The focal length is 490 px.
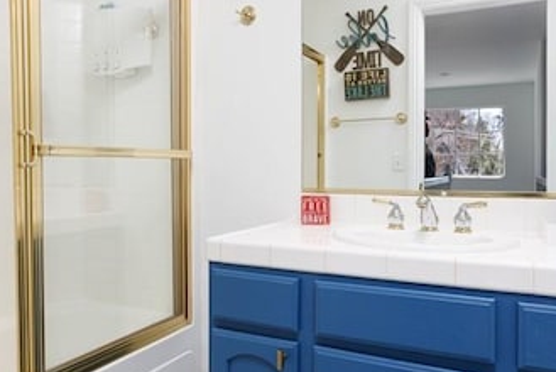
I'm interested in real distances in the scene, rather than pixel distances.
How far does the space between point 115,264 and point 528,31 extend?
1873 mm

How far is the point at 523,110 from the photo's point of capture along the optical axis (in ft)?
5.42

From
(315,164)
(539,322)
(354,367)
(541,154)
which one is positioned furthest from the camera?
(315,164)

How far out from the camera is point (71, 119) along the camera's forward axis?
1.89 meters

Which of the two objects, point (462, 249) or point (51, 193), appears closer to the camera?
point (462, 249)

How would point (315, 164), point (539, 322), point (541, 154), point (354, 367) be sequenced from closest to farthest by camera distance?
point (539, 322) → point (354, 367) → point (541, 154) → point (315, 164)

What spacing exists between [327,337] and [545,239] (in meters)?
0.76

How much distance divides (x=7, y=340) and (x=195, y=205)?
0.91m

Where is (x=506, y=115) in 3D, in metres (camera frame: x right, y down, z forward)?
(0.79, -0.24, 1.67)

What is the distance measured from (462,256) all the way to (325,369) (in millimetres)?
478

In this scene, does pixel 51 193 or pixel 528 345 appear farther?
pixel 51 193

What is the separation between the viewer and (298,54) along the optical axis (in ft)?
6.57

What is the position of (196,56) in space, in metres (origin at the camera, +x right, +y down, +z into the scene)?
(-0.36, -0.58, 2.22)

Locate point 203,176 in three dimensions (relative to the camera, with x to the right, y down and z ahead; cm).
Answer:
(-33, -4, 225)

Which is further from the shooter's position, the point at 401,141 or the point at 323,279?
the point at 401,141

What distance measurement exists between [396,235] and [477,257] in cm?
47

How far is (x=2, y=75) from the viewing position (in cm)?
228

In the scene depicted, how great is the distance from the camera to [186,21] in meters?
2.19

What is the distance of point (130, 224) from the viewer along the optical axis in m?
2.24

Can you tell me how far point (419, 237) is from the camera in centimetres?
162

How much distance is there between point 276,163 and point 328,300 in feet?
2.81

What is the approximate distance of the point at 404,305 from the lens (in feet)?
4.00

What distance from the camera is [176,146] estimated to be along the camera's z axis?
7.21 feet
